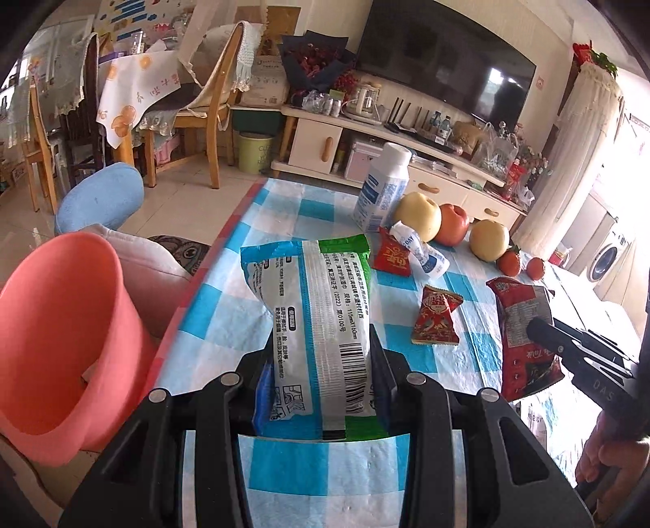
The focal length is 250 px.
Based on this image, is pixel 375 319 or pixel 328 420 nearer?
pixel 328 420

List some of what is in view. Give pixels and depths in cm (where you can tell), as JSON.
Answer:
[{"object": "pink bucket", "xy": [61, 337]}, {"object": "small red sachet", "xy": [437, 321], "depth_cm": 24.7}, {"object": "tipped small bottle", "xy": [421, 252], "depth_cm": 30.5}, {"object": "blue chair", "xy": [102, 199]}]

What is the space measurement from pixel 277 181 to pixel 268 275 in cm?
36.1

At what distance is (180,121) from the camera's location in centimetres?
91.7

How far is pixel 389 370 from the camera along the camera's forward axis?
0.276ft

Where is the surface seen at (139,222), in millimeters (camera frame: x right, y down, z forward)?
(-883, -217, 924)

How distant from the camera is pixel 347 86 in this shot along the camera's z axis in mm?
1175

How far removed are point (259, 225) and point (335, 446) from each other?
10.76 inches

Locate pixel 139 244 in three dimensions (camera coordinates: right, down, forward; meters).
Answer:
(-0.215, -0.028, 0.229)

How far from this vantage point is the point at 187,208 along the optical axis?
42.09 inches

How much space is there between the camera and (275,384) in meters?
0.09

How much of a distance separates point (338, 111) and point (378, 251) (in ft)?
3.66

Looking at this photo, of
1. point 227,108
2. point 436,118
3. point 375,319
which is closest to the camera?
point 375,319

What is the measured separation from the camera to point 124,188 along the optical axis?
389 millimetres

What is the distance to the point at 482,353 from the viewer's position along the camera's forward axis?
25.1cm

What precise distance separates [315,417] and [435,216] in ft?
1.11

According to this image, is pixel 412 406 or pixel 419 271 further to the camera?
pixel 419 271

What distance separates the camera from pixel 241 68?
0.86 metres
